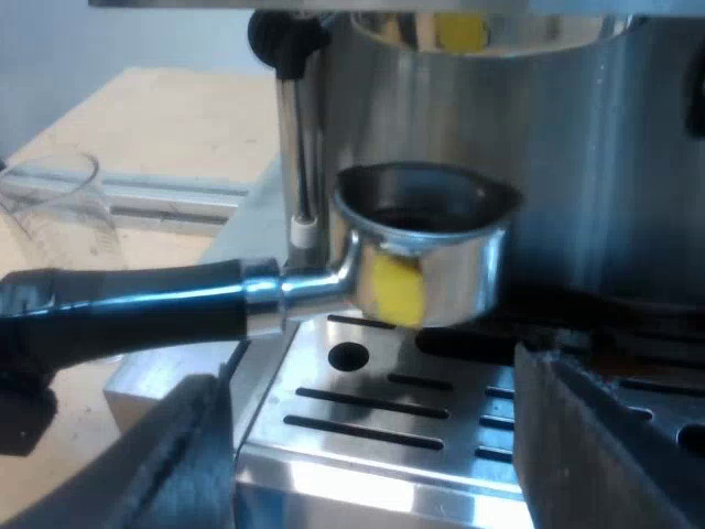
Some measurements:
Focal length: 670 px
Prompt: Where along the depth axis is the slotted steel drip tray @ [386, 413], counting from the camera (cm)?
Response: ~27.9 centimeters

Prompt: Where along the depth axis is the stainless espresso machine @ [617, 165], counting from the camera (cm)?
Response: ~28.9 centimeters

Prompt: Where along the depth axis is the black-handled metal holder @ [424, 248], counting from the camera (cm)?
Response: ~19.6 centimeters

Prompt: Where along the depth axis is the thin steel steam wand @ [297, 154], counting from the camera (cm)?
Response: ~31.1 centimeters

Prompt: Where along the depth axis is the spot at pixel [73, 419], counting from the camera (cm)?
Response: ~36.3 centimeters

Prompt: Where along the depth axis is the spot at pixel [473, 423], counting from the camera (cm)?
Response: ~27.2 centimeters

